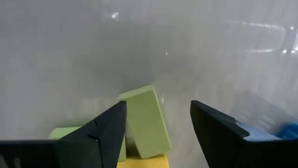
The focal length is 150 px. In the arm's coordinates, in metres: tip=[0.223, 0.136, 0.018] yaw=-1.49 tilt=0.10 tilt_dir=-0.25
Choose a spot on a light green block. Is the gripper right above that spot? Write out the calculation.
Light green block: pixel (144, 122)
Where the gripper would land: (160, 98)
Error right in the image ≈ -0.013 m
Error up in the image ≈ -0.022 m
Image right, in the arm's axes = (cos(yaw), sin(yaw)) = (cos(-1.49), sin(-1.49)) = (0.081, -0.997)
Image up, in the arm's axes = (-sin(yaw), cos(yaw)) = (0.997, 0.081)
Move = error right · image right + error up · image up = -0.013 · (0.081, -0.997) + (-0.022) · (0.997, 0.081) = (-0.023, 0.011) m
Target = tip + move = (0.223, 0.136) + (-0.023, 0.011) = (0.200, 0.147) m
Distance to move = √((-0.023)² + 0.011²) = 0.025 m
Lined up (within 0.02 m)? 0.025 ≥ 0.02, so no
